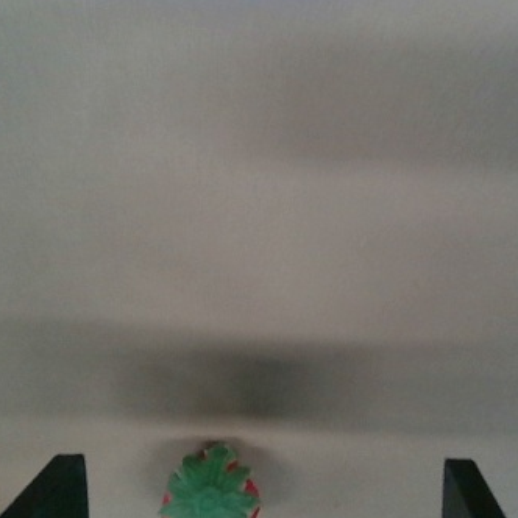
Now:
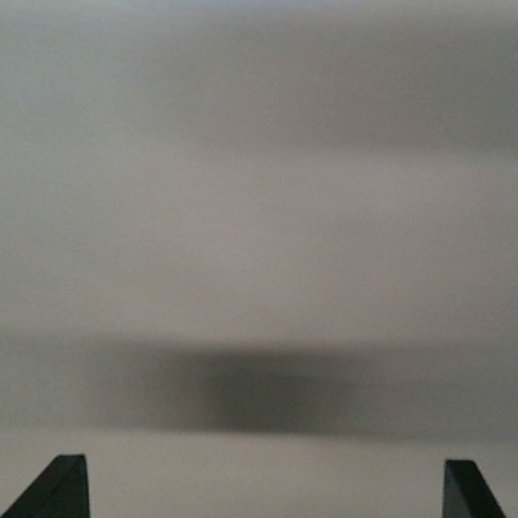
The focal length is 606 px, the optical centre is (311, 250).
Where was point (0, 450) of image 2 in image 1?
out of view
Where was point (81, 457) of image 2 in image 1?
on the gripper
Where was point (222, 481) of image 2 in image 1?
out of view
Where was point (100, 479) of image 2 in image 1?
out of view
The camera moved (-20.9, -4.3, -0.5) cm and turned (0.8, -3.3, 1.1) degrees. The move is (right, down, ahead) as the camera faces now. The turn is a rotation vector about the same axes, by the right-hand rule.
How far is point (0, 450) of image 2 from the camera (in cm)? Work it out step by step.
Match in image 1: out of view, so can't triangulate
Estimated depth ≈ 19.9 cm
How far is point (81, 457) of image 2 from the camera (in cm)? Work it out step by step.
Match in image 1: it moves with the camera, so can't triangulate
Estimated depth ≈ 14.6 cm
